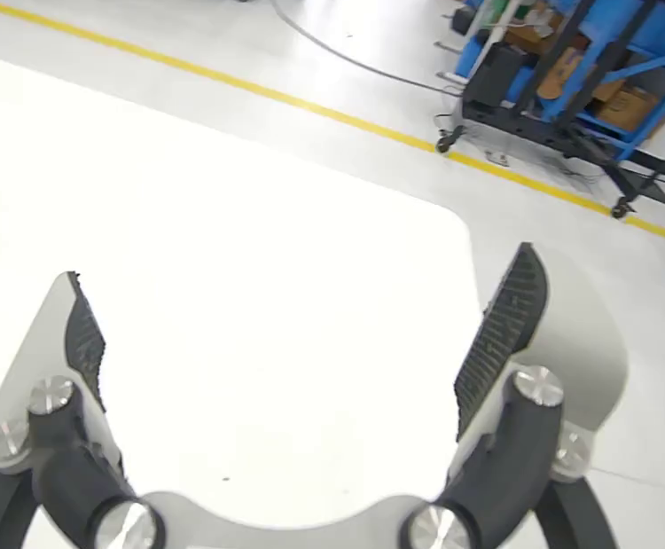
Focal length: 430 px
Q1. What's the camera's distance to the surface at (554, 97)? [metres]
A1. 2.5

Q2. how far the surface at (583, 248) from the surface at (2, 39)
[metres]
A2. 2.8

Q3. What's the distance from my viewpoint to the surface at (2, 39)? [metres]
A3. 1.7

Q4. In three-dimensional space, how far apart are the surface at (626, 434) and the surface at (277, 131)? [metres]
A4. 1.6

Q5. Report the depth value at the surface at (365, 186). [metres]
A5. 0.5

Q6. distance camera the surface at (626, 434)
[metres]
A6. 1.3

